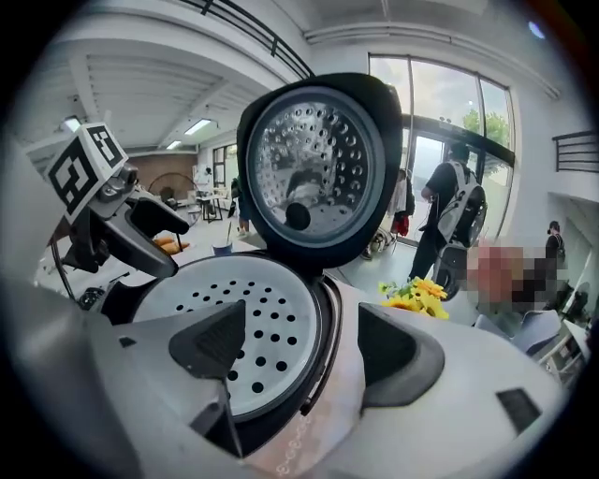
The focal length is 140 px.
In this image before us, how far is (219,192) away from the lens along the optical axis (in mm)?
4837

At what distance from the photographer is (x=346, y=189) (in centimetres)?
16.4

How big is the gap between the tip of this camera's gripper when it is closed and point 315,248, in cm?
11.5

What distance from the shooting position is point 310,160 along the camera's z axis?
6.93 inches

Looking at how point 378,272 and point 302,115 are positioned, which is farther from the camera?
point 378,272

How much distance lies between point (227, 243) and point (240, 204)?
2.403 m

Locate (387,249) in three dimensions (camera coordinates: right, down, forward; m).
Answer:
(1.678, 0.252, 2.438)

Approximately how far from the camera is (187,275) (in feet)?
0.659

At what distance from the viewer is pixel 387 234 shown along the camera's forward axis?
93.67 inches

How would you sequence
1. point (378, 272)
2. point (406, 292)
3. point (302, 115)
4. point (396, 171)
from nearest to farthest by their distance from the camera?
point (396, 171) < point (302, 115) < point (406, 292) < point (378, 272)

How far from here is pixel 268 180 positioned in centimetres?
23.0

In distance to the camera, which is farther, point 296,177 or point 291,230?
point 291,230

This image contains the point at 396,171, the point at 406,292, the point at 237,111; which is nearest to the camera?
the point at 396,171

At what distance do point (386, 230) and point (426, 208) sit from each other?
1.070m

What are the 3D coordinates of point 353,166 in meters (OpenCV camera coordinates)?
(0.063, -0.080, 0.149)

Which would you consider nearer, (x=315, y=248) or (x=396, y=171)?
(x=396, y=171)

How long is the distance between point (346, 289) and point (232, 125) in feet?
15.993

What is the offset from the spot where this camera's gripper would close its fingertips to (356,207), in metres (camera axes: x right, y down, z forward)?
(0.077, -0.089, 0.058)

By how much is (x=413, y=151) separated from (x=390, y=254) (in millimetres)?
2107

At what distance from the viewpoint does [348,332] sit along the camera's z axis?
0.297 metres

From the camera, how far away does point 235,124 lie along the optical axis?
3222 mm

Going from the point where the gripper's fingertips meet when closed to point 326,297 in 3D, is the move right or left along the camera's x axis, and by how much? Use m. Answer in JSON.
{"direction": "right", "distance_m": 0.044}

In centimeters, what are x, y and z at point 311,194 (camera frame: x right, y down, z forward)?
(1.7, -6.0, 19.5)

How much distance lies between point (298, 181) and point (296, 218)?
5.8cm

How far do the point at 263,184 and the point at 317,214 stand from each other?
116 mm

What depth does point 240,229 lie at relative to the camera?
122.13 inches

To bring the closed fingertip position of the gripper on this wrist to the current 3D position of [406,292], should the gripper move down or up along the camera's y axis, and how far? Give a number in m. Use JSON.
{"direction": "down", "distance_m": 0.065}
